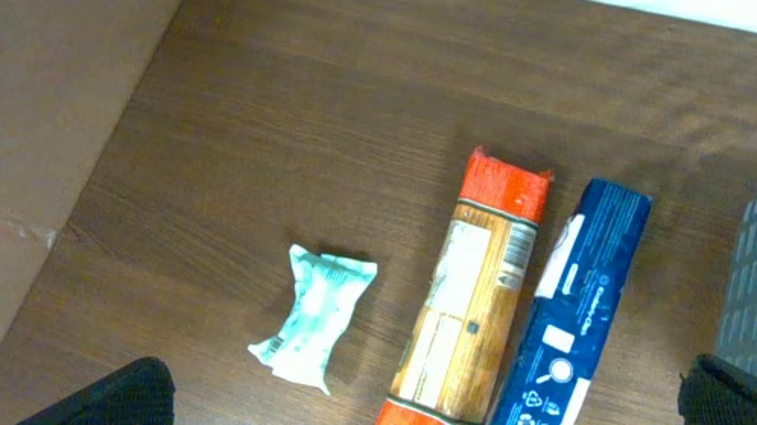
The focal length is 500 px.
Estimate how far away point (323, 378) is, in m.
0.432
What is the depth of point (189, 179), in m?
0.530
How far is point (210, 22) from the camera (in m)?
0.589
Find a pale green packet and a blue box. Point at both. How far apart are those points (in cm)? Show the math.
Pale green packet: pixel (332, 278), depth ~ 45.0 cm
Blue box: pixel (585, 272), depth ~ 39.0 cm
Gap across the image ~ 21.4 cm
Depth gap = 45.0 - 39.0 = 6.0 cm
Total distance = sqrt(gap across the image**2 + depth gap**2) = sqrt(21.4**2 + 6.0**2) = 22.2 cm
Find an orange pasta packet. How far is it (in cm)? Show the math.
Position in the image: (437, 404)
Opposite edges: (423, 307), (506, 338)
Apparent size = sqrt((506 - 423)**2 + (338 - 307)**2) = 89 px
Physical size ~ 7.6 cm
Depth = focal length * physical size / apparent size = 500 * 7.6 / 89 = 42.7 cm
